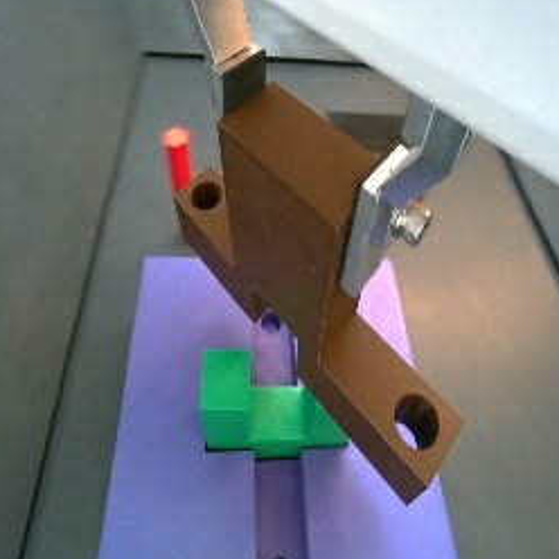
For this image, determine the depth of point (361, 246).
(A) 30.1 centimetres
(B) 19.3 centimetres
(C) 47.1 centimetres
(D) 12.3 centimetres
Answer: (D)
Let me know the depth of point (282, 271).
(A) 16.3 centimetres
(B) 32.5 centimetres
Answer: (A)
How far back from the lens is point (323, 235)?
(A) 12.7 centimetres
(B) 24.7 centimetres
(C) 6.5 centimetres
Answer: (A)
